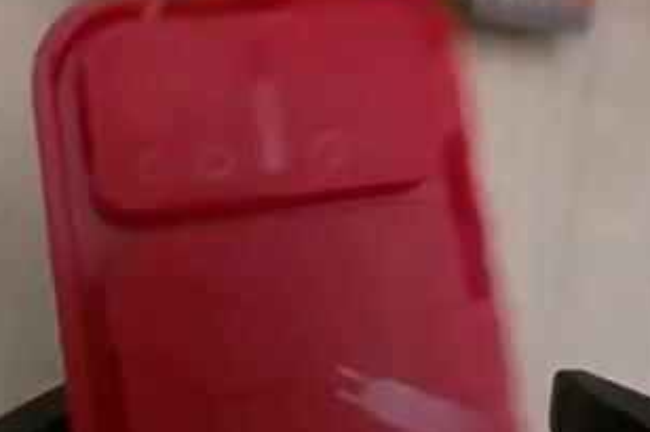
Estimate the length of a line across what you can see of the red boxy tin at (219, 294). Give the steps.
Physical size ≈ 4.5 cm
Edge pixels: (60, 319), (488, 253)
Size in pixels = √((488 - 60)² + (319 - 253)²) = 433 px
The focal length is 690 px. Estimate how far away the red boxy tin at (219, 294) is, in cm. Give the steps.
Distance from the camera = focal length × physical size / size in pixels = 690 × 4.5 / 433 = 7.2 cm
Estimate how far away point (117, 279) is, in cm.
6.7
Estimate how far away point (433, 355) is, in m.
0.070
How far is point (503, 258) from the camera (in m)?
0.160
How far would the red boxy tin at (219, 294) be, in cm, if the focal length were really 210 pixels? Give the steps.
Distance from the camera = focal length × physical size / size in pixels = 210 × 4.5 / 433 = 2.2 cm
